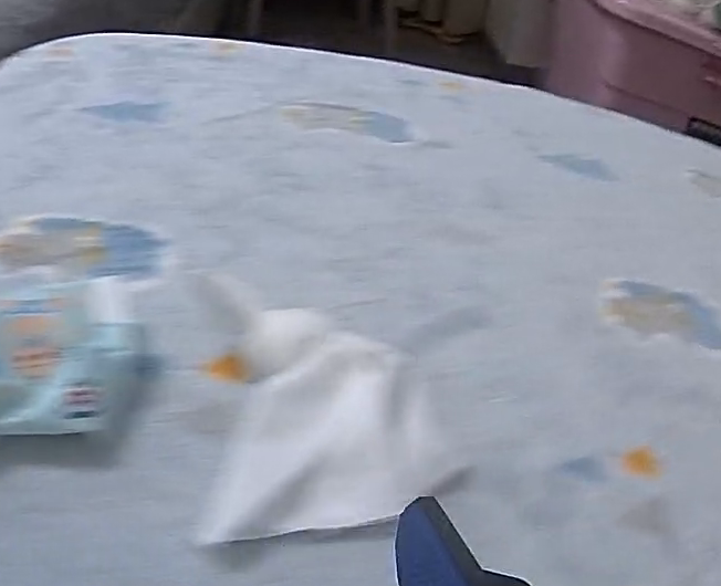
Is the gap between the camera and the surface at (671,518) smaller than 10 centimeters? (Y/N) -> N
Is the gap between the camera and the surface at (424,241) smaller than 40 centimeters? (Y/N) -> Y
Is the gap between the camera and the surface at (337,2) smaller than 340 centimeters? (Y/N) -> Y
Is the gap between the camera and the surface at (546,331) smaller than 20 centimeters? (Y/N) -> N
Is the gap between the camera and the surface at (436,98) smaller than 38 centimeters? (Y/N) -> N
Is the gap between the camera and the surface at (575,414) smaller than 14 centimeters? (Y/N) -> N
